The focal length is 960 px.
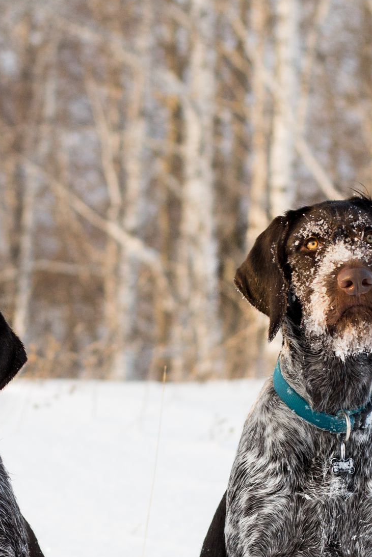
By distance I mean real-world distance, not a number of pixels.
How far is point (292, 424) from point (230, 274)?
15.3 metres

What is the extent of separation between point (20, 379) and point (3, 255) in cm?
1569

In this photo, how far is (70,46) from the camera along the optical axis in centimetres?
1795

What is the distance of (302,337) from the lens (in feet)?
11.1

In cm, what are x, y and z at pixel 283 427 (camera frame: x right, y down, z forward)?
(33, 51, 329)

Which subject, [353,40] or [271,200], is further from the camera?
[353,40]

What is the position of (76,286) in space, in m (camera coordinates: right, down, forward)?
(-2.49, 0.20, 21.87)

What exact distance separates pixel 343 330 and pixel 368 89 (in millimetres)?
18192

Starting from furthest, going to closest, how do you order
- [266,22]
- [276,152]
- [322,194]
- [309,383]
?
[322,194], [266,22], [276,152], [309,383]

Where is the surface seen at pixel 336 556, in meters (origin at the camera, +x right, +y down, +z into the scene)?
(0.50, 0.92, 3.17)

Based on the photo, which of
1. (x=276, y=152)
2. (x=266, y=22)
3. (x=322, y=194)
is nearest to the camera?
(x=276, y=152)

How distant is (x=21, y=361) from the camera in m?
3.07

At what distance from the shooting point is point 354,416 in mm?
3290

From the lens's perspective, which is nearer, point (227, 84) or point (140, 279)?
point (140, 279)

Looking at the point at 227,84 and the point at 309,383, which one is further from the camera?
the point at 227,84

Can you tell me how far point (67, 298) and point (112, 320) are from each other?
6258 mm

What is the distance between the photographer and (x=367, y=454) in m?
3.25

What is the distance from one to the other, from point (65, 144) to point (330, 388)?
17.8 metres

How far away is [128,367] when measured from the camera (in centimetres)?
1410

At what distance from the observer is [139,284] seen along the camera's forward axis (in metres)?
15.9

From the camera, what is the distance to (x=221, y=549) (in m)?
3.42

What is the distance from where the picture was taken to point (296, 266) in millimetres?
3367

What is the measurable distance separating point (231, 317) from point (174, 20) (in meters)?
5.60
